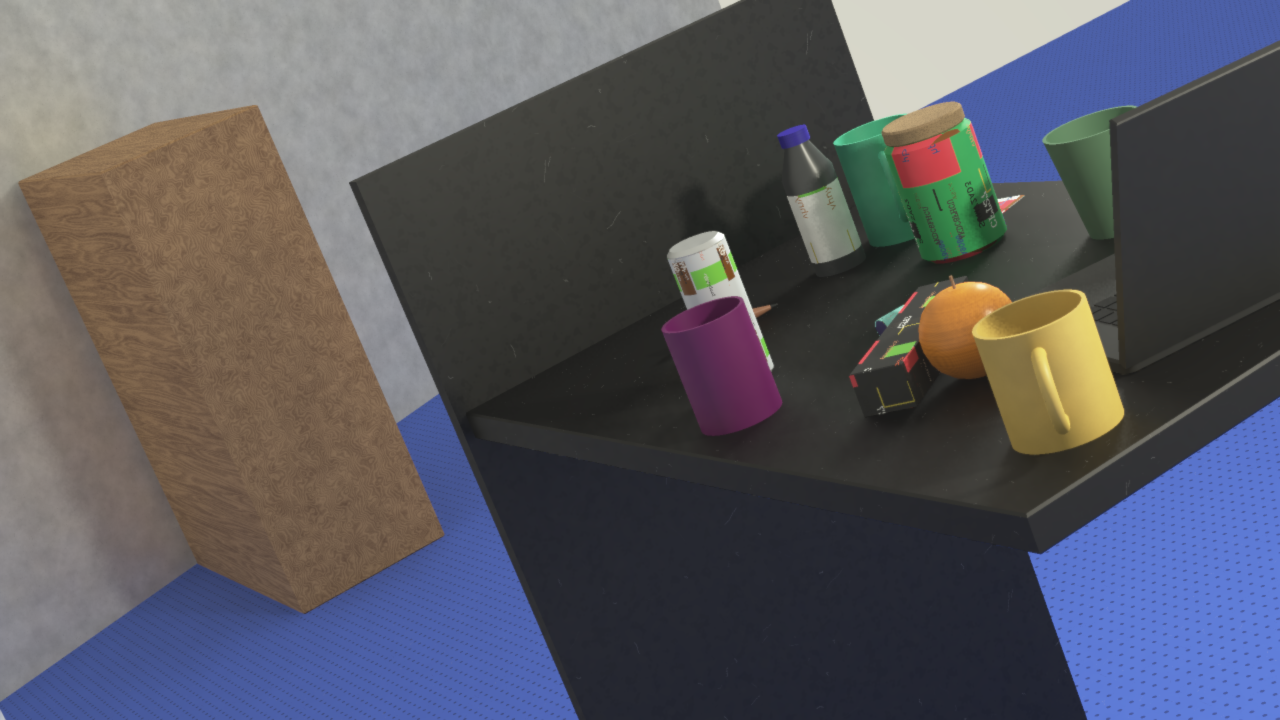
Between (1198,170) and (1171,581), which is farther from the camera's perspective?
(1171,581)

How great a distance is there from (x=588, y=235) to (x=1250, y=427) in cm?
180.4

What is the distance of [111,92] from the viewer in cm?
520.0

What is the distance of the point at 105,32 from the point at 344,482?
4.816 feet

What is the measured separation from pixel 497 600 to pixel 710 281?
96.79 inches

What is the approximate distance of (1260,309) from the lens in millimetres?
1498

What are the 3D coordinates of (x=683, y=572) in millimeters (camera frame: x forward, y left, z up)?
(2212, -47, -229)

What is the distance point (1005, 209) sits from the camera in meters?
2.030

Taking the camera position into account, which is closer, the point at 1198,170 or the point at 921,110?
the point at 1198,170

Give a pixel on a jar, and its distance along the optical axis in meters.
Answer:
(943, 183), 1.897 meters

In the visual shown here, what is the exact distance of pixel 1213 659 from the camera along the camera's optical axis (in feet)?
9.324

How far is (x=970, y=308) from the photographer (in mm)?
1556

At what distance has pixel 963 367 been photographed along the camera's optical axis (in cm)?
156.6

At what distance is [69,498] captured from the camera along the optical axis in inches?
195.13

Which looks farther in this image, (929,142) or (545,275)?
(545,275)

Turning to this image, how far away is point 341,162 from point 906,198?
13.175 feet

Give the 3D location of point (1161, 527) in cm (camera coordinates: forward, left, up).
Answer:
(330.0, -83.7, -26.9)

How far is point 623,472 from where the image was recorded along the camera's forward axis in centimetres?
217.0
